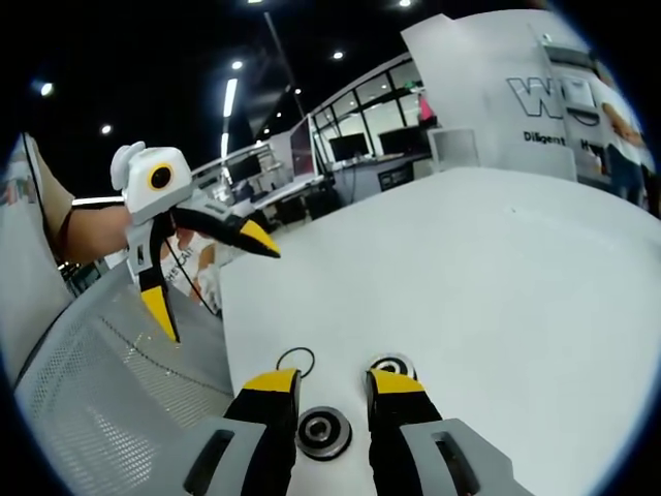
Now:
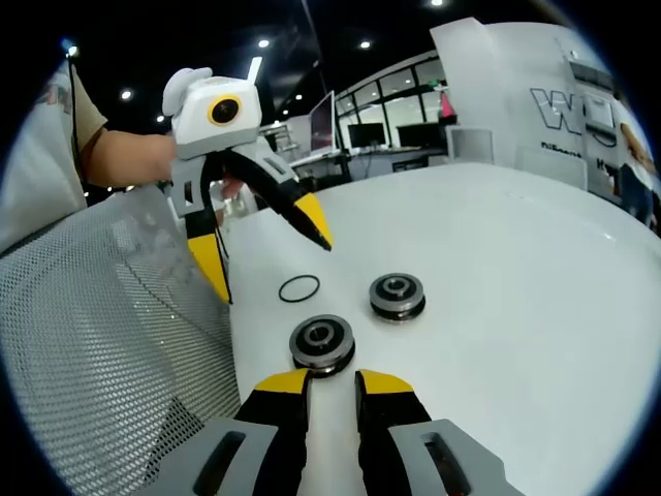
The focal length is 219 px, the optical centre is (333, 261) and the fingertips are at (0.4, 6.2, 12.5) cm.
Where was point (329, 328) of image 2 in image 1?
[327, 423]
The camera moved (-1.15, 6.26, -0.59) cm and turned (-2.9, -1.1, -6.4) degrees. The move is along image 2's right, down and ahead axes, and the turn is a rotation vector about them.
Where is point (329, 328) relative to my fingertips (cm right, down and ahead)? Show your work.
Same point in image 1: (327, 423)
Lens distortion: too large to triangulate
Depth by eye ≈ 13.4 cm
Right of the camera = (x - centre x) × depth / focal length = (329 - 333) × 13.4 / 219 = -0.2 cm
Down from the camera = (y - centre y) × depth / focal length = (328 - 261) × 13.4 / 219 = 4.1 cm
From the fingertips = (right, down, depth) - fingertips = (-0.2, 4.1, 13.4) - (0.4, 6.2, 12.5) = (-0.6, -2.1, 0.9) cm
Between the fingers? no
